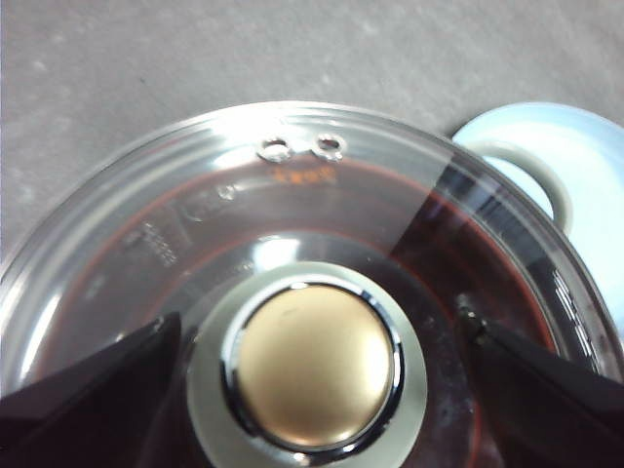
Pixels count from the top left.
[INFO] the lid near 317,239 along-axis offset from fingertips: 3.5in
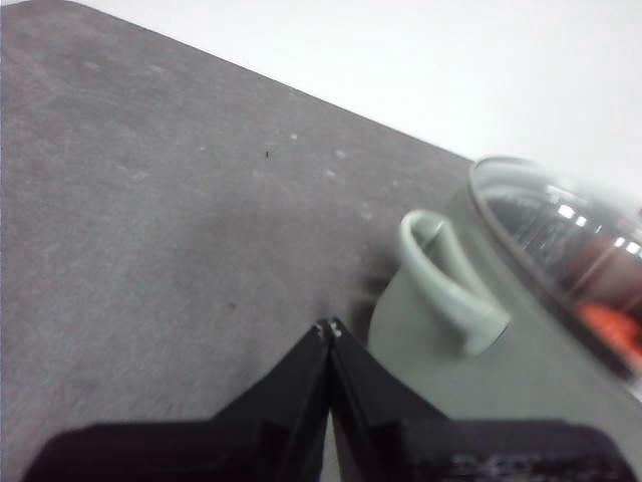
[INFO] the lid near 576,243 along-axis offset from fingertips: 8.0in
